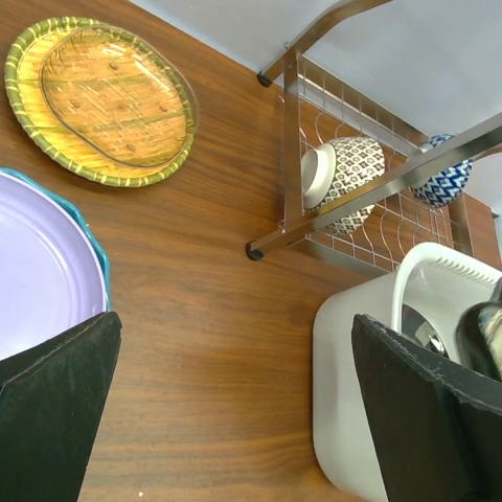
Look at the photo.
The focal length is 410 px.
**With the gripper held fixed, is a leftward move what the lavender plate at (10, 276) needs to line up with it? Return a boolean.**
false

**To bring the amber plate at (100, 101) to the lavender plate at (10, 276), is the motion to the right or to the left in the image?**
left

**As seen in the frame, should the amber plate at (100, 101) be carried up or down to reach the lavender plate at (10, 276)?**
down

